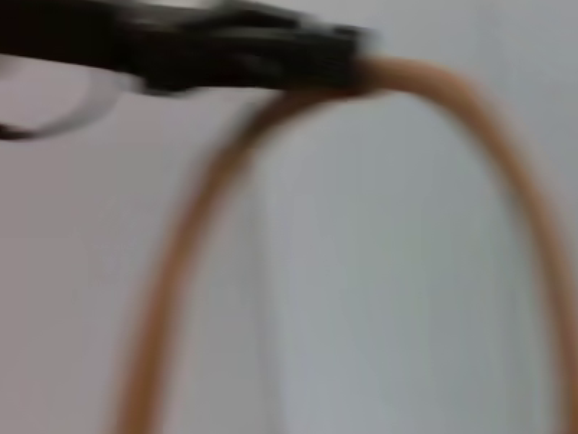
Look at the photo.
distance from camera to the spot at pixel (x=359, y=280)?
Answer: 78.0 cm.
How far back from the lens is the spot at pixel (x=482, y=192)?
Answer: 59.9 cm.
Out of the spot at pixel (x=274, y=349) and the spot at pixel (x=72, y=90), which one is the farther away?
Answer: The spot at pixel (x=274, y=349).
What depth would a depth sensor at the camera report for the spot at pixel (x=385, y=254)?
Answer: 73.3 cm.
depth check: the spot at pixel (x=577, y=110) beyond the spot at pixel (x=443, y=173)? Write 1 for yes and 0 for no.
Answer: 0
If I drew a straight line from the spot at pixel (x=482, y=192) to the spot at pixel (x=72, y=90), how long would it be?
Answer: 40.1 cm.
